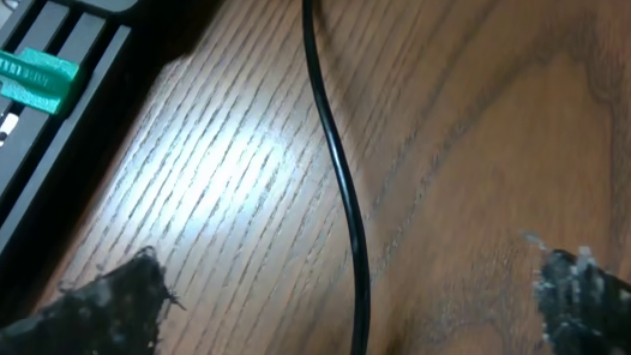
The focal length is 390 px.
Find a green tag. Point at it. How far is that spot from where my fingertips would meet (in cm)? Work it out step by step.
Where the fingertips would meet: at (339, 292), depth ≈ 9.5 cm
Green tag: at (32, 73), depth ≈ 14.8 cm
Forward = object depth - fingertip depth = 14.8 - 9.5 = 5.3 cm
Right of the fingertips ≈ -11.8 cm
Down from the fingertips ≈ -6.4 cm
Total distance = √(forward² + right² + down²) = √(5.3² + (-11.8)² + (-6.4)²) = 14.4 cm
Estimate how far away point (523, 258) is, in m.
0.141
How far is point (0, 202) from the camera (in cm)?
14.8
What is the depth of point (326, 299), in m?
0.145
